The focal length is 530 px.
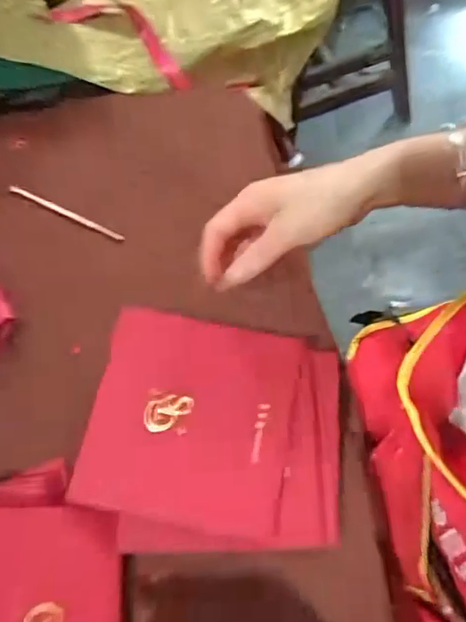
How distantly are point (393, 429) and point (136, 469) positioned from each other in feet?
0.76

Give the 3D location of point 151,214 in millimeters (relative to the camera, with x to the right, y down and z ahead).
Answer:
(-117, -143, 787)

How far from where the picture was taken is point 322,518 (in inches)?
14.61

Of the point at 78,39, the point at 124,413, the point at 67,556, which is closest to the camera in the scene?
the point at 67,556

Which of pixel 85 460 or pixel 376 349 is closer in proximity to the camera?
pixel 85 460

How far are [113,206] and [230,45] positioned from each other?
293mm

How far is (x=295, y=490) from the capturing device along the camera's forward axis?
38.5 centimetres

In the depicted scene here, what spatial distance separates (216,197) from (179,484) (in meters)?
0.50

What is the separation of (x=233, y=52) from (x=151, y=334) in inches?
13.87

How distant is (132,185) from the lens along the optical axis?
756mm

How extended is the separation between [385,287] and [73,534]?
77.4cm

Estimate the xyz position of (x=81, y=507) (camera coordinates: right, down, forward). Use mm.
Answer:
(-102, 134, 373)

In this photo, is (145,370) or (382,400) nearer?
(145,370)

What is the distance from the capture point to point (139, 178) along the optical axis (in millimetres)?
752

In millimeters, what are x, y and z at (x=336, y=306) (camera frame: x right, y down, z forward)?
(201, -9, 1004)

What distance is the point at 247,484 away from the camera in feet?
1.28

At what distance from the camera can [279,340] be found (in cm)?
40.8

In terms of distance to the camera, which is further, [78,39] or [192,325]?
[78,39]

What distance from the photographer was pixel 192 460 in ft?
1.30

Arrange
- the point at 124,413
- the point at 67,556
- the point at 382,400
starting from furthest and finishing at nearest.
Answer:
the point at 382,400 → the point at 124,413 → the point at 67,556

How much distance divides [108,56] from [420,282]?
69.0 cm

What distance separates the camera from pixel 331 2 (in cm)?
60.9

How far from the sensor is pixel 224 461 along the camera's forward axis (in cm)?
39.7
